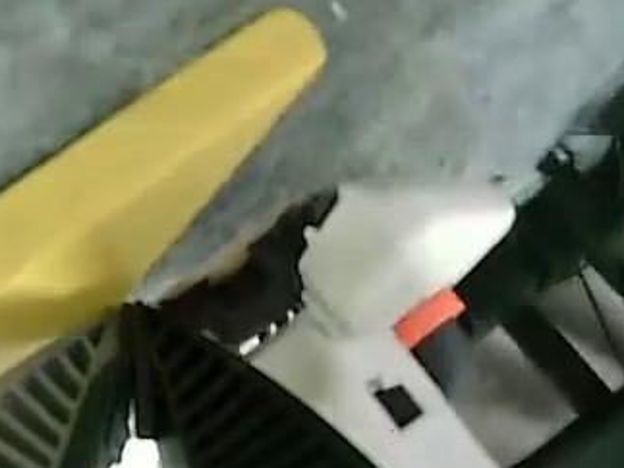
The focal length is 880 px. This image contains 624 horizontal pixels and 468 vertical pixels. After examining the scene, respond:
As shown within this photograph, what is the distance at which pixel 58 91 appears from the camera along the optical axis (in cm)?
7.7

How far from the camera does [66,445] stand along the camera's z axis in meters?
0.097

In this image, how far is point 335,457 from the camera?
0.097 m

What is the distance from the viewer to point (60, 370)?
109 millimetres

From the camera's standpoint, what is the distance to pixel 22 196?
0.087 metres

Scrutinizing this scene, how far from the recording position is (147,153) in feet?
0.292

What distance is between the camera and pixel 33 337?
10.8cm

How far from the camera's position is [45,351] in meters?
0.110
